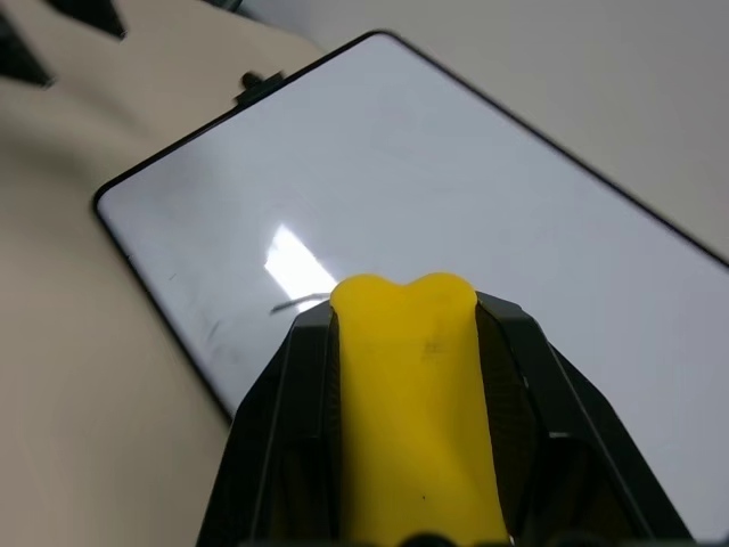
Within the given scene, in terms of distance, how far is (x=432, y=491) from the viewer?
0.076m

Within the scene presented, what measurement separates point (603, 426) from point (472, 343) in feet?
0.104

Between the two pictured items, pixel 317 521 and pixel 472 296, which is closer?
pixel 317 521

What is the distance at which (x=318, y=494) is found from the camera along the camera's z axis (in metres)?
0.064

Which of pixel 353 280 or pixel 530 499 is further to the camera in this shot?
pixel 353 280

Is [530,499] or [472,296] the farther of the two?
[472,296]

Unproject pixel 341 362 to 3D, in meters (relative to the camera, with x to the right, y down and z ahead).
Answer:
(-0.003, 0.018, 0.089)

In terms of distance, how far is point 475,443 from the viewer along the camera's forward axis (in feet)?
0.265

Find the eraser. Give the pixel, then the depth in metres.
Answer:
[418,410], 0.083 metres

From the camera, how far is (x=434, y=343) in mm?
91

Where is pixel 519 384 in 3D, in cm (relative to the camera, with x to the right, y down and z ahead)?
(2.4, 1.7, 6.7)

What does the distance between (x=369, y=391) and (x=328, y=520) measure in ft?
0.081

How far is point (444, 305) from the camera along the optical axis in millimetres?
96

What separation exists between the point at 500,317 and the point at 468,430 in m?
0.021

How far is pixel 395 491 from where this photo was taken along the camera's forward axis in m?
0.076

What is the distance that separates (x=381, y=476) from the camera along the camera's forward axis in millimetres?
77

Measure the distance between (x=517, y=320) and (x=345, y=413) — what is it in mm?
36

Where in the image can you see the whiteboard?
[478,205]

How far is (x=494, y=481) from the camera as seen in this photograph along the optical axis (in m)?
0.077
